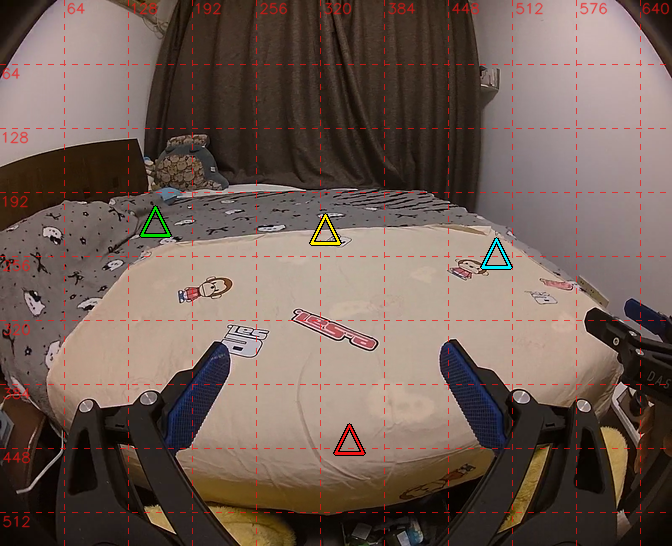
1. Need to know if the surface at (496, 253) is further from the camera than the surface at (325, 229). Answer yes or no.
No
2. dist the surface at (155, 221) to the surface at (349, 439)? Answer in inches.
Approximately 44.2 inches.
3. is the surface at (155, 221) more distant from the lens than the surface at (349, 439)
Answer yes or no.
Yes
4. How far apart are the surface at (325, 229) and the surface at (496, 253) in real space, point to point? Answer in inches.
Estimated: 20.6 inches.
